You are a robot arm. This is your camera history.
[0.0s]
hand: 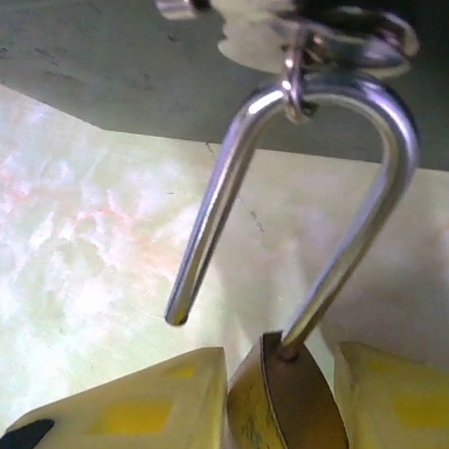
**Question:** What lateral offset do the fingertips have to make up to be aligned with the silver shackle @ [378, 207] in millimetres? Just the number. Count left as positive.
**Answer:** -12

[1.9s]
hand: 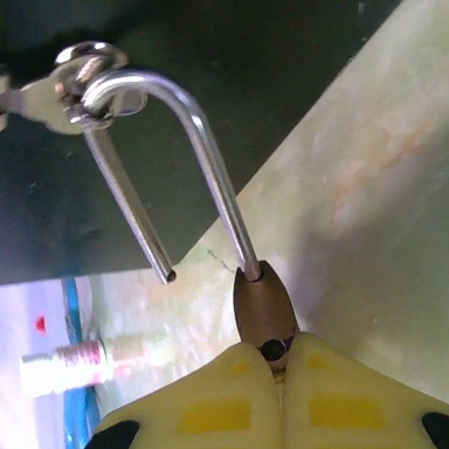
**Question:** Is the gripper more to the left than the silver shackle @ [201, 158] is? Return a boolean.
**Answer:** False

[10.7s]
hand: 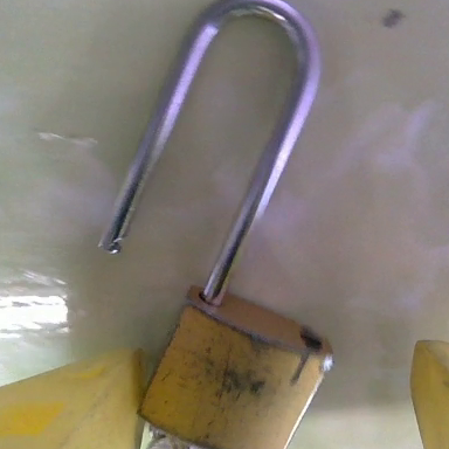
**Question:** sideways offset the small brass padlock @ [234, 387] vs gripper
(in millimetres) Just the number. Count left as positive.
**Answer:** 9

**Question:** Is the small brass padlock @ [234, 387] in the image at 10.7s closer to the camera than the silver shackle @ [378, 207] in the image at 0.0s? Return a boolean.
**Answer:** False

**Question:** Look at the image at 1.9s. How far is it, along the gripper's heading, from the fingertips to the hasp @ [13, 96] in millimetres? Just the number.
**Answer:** 9

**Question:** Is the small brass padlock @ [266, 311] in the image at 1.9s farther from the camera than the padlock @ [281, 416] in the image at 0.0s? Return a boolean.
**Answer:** True

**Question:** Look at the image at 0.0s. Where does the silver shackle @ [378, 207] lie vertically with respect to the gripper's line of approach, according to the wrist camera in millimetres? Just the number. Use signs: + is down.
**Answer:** -46

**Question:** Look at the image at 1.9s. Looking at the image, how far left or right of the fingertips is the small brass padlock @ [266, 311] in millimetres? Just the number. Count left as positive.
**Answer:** 3

